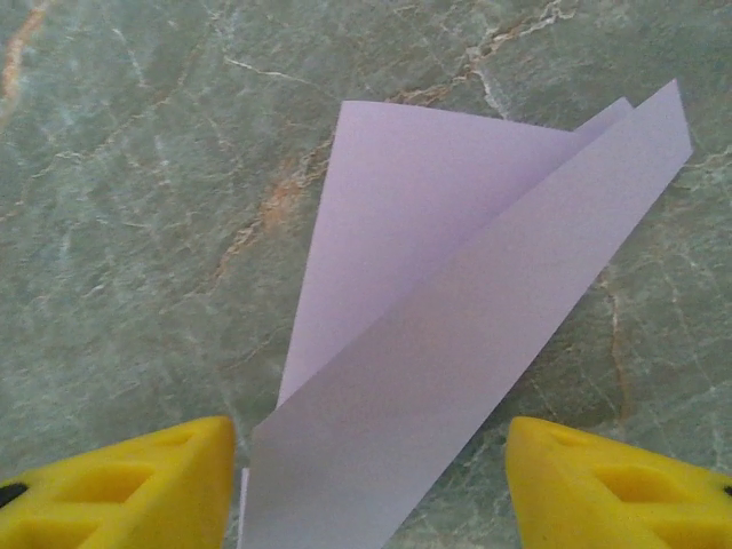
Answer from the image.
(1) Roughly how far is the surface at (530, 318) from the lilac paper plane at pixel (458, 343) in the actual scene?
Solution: Roughly 1.7 cm
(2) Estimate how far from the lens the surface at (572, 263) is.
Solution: Roughly 9.6 cm
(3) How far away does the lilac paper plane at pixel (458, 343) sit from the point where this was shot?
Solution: Roughly 9.4 cm
